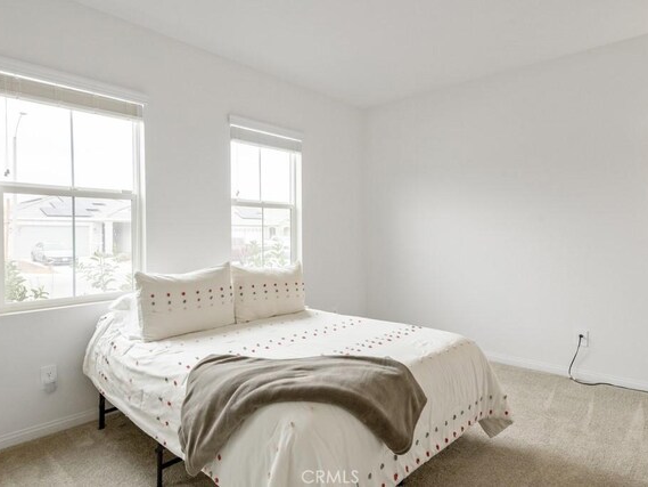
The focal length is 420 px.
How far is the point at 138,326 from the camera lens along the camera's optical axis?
2.44 meters

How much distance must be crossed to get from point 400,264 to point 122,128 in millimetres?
2938

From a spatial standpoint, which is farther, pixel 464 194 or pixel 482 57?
pixel 464 194

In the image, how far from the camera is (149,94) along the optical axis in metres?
2.86

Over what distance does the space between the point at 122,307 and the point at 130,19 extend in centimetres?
188

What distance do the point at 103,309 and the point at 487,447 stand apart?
2.45 meters

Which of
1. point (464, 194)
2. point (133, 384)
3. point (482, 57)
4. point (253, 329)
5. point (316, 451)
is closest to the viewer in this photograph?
point (316, 451)

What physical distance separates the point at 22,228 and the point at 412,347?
230 centimetres

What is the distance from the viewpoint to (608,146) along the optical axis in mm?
3278

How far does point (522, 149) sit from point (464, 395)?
2444 mm

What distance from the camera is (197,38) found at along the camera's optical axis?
3002 mm

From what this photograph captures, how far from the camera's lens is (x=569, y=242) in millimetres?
3459

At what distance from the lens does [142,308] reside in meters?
2.36

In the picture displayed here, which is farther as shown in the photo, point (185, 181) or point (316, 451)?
point (185, 181)

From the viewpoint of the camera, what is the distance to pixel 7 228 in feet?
7.64

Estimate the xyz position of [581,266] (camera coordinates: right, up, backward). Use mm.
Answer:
(2062, -183, -3417)

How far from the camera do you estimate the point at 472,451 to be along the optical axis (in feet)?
7.48

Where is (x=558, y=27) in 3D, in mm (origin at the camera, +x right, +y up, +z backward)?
(1634, 1502, -2966)

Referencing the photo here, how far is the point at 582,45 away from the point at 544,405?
267 cm

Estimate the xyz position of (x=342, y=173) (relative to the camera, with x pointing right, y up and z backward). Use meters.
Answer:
(0.19, 0.75, -4.52)

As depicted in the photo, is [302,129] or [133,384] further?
[302,129]

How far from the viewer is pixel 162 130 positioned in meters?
2.93

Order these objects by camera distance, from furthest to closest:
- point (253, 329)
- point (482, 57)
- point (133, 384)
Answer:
point (482, 57), point (253, 329), point (133, 384)
